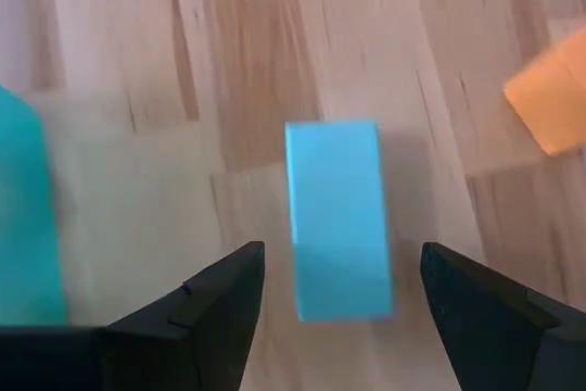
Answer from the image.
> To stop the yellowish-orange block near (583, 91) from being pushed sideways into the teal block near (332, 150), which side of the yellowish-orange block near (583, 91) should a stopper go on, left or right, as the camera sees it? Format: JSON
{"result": "left"}
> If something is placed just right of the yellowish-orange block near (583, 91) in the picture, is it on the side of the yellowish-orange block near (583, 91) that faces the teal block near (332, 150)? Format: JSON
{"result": "no"}
